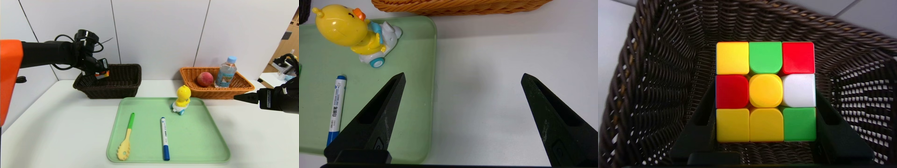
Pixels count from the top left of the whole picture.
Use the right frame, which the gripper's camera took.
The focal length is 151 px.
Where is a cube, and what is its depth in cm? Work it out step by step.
Pixel: (765, 91)
Edges: (748, 91), (782, 91)
Span in pixels = 782 - 748 = 34 px
True span ≈ 1.8 cm
Distance from the camera = focal length * true span / span in pixels = 151 * 1.8 / 34 = 8.0 cm
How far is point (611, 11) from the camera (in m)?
0.22
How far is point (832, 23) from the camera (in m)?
0.16
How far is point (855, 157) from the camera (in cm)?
6.0
